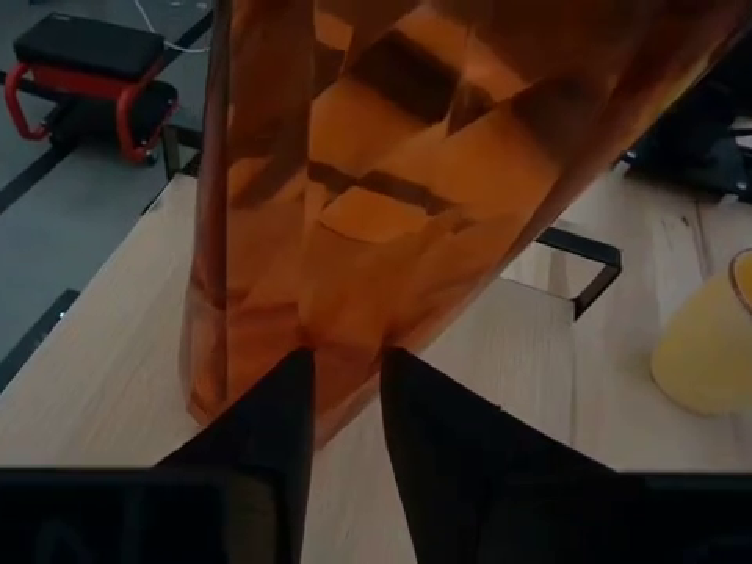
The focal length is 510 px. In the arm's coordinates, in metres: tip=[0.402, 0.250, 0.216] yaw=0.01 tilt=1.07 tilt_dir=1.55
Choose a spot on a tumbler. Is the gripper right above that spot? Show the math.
Tumbler: at (434, 173)
Spot straight below the gripper: (354, 387)
Offset right in the picture ≈ 0.009 m
Offset up in the picture ≈ 0.014 m
Picture right, in the arm's axes = (cos(yaw), sin(yaw)) = (cos(0.01), sin(0.01)) = (1.000, 0.010)
Picture up, in the arm's axes = (-sin(yaw), cos(yaw)) = (-0.010, 1.000)
Move = offset right × picture right + offset up × picture up = 0.009 × (1.000, 0.010) + 0.014 × (-0.010, 1.000) = (0.009, 0.014) m
New position = tip + move = (0.402, 0.250) + (0.009, 0.014) = (0.411, 0.264) m
Length of the move = √(0.009² + 0.014²) = 0.017 m
Lined up (within 0.02 m)? 0.017 < 0.02, so yes
